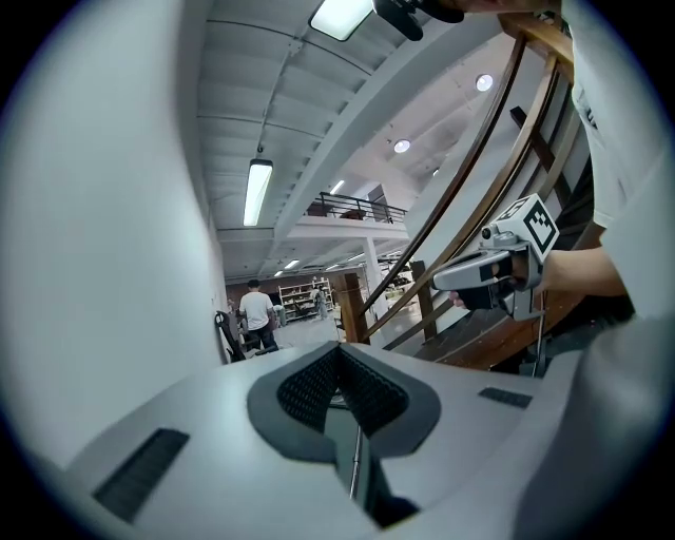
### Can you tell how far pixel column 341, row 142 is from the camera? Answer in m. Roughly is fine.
1.2 m

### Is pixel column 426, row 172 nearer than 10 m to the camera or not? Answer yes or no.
yes

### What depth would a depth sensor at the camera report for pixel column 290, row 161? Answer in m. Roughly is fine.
1.6 m

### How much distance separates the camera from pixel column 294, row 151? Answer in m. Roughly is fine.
1.4 m

